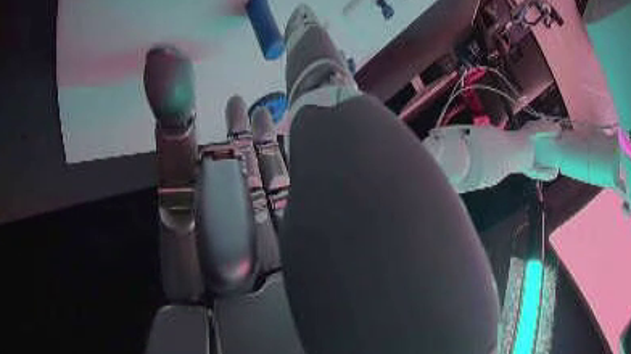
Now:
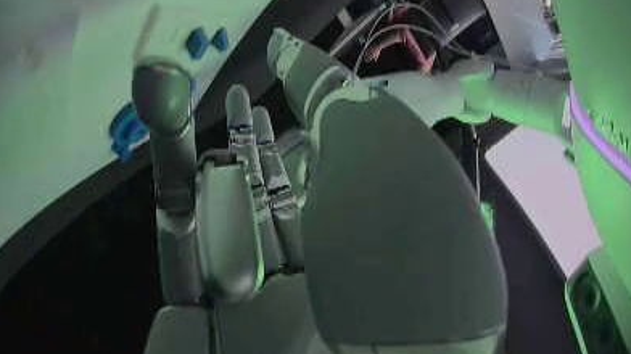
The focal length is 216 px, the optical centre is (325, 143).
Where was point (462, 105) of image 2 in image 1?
[531, 161]
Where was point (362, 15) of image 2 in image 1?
[434, 81]
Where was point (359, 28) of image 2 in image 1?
[430, 93]
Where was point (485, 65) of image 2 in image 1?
[552, 124]
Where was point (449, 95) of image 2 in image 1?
[519, 150]
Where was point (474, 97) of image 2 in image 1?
[542, 154]
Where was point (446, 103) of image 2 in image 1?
[516, 158]
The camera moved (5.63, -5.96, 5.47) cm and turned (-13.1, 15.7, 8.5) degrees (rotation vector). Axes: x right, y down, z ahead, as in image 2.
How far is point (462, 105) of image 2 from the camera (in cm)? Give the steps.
Same point in image 1: (531, 161)
Lens distortion: too large to triangulate
Estimated depth ~ 42.2 cm
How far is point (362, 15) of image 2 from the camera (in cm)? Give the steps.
Same point in image 1: (434, 81)
Lens distortion: too large to triangulate
Estimated depth ~ 158.7 cm
